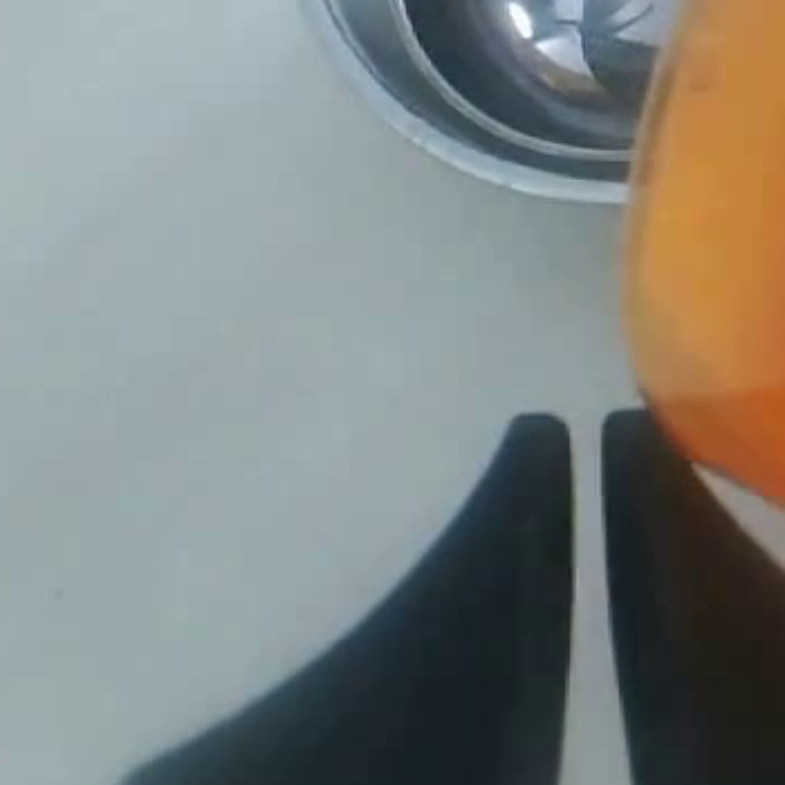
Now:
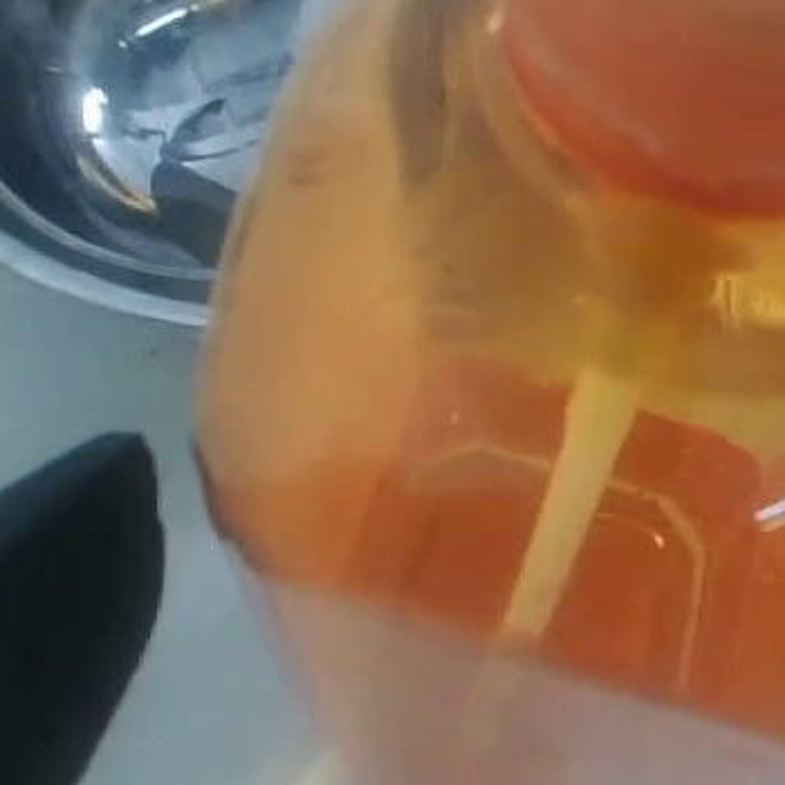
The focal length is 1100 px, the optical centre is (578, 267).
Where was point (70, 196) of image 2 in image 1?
[528, 97]
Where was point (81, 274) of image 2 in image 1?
[568, 171]
